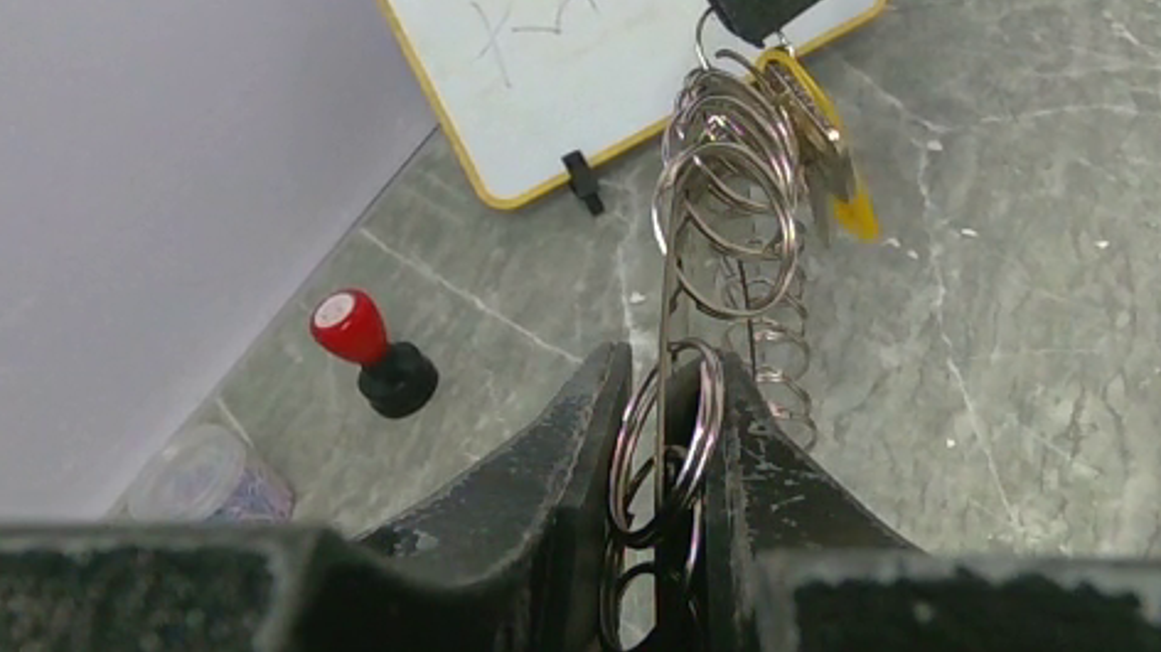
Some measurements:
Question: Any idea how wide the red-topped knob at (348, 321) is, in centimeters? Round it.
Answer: My estimate is 4 cm.

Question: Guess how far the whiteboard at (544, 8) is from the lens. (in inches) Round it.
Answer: It's roughly 25 in from the lens.

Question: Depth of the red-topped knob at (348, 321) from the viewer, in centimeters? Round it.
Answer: Looks like 51 cm.

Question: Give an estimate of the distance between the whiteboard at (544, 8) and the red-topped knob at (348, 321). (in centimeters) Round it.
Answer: Estimated: 25 cm.

